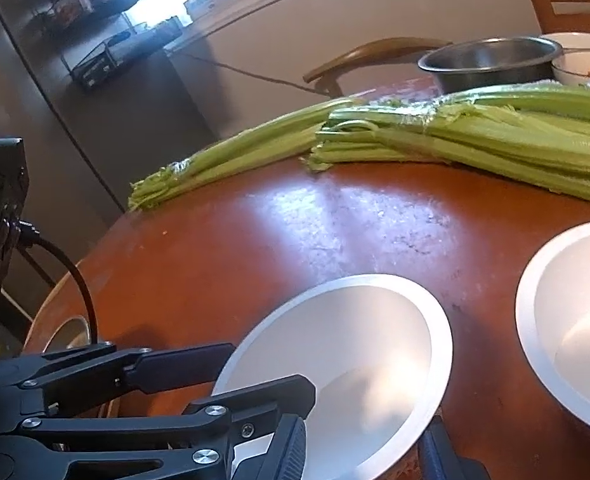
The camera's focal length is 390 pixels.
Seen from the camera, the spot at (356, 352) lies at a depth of 18 centimetres.
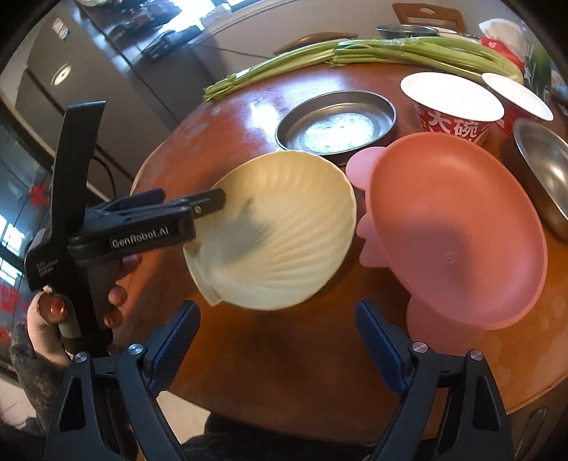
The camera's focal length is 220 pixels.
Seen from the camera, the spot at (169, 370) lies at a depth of 7 centimetres.
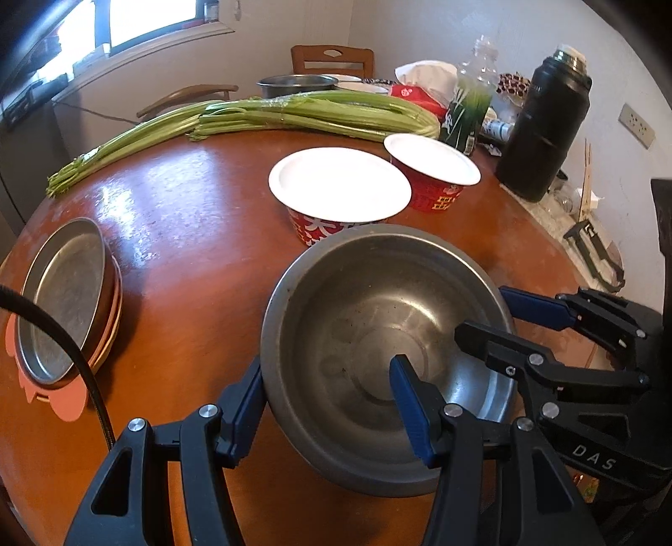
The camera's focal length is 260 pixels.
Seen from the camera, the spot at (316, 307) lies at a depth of 14 centimetres.
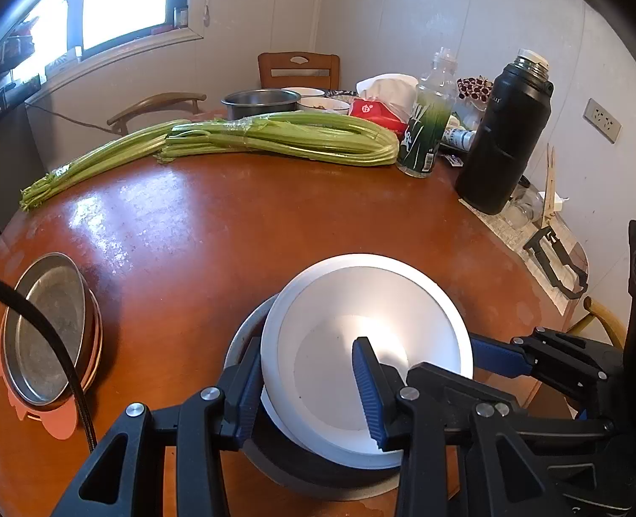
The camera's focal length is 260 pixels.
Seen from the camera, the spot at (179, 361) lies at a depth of 17 centimetres.
